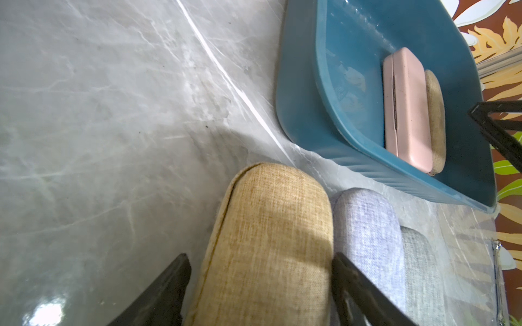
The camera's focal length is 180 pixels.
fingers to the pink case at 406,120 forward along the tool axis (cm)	17.0
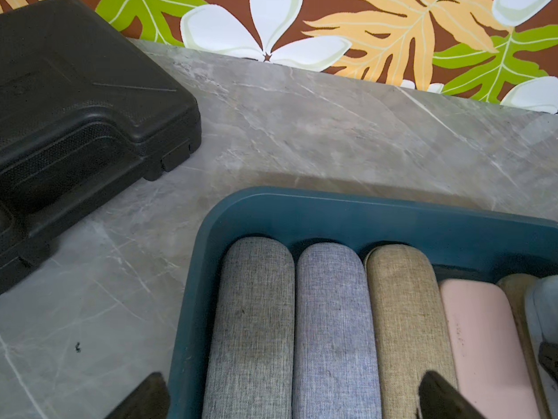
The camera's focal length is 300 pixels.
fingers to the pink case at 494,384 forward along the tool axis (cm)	9.2
